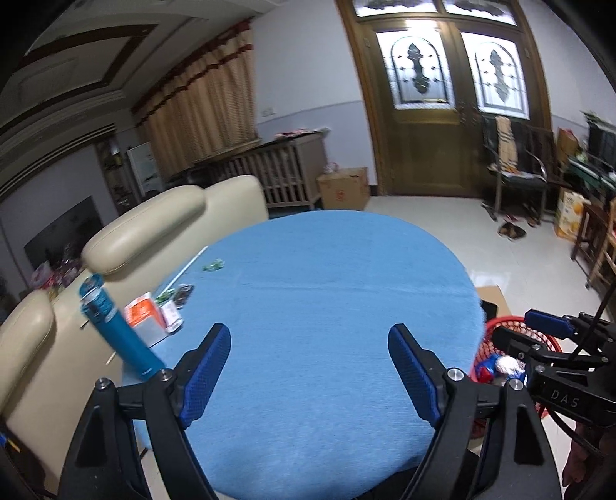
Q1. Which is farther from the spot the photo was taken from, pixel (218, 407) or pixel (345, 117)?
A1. Of pixel (218, 407) and pixel (345, 117), the one sitting further away is pixel (345, 117).

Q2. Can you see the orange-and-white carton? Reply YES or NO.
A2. YES.

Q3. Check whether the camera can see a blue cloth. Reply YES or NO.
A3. YES.

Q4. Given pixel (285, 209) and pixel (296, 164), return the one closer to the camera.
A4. Weighing pixel (285, 209) against pixel (296, 164) for camera distance, the nearer is pixel (296, 164).

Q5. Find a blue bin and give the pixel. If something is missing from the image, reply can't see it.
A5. can't see it

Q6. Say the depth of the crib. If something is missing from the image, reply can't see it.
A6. The camera sees the crib at a depth of 218.8 cm.

